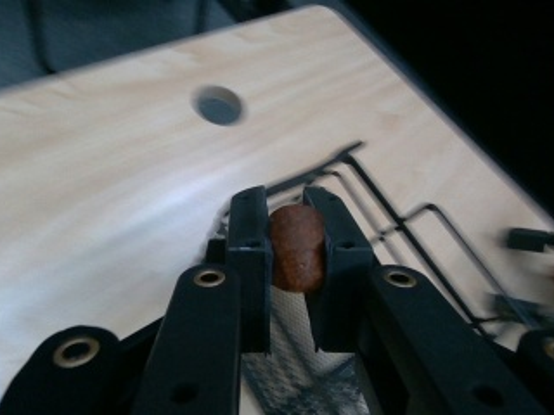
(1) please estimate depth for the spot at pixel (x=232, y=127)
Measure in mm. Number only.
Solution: 348
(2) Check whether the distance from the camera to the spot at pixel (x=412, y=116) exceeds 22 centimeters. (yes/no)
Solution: Yes.
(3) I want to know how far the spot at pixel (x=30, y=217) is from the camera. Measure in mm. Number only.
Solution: 245
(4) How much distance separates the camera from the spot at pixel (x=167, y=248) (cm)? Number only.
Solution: 27.0
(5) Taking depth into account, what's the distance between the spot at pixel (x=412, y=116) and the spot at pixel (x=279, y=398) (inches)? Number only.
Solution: 13.8
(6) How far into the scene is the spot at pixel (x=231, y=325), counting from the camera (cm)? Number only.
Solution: 6.0
